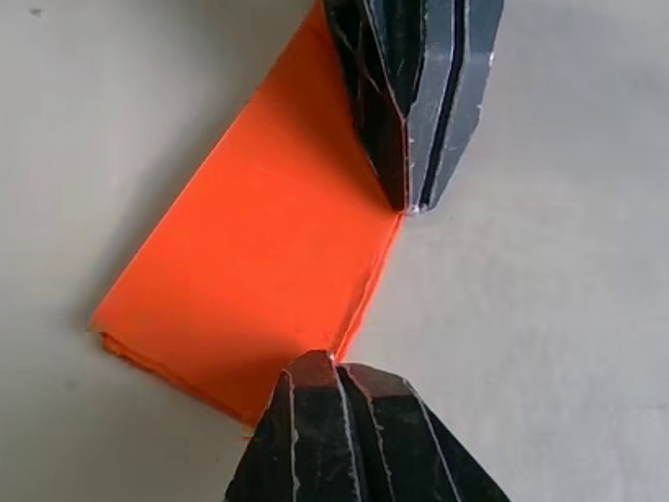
Point (398, 162) is at a depth of 12.1 cm.
The distance between the camera and point (298, 439) comes out to 7.0 cm.
The range from the camera to point (324, 345) is 10.8 cm.
Along the camera's viewing axis, point (277, 370) is 10.3 cm out.
From where the picture was taken, point (635, 157) is about 15.2 cm away.
Seen from the camera, point (197, 110) lies at a depth of 11.9 cm.
The distance separating point (324, 345) and point (298, 439) is roughly 3.8 cm.
The photo places point (552, 345) at a depth of 12.2 cm.
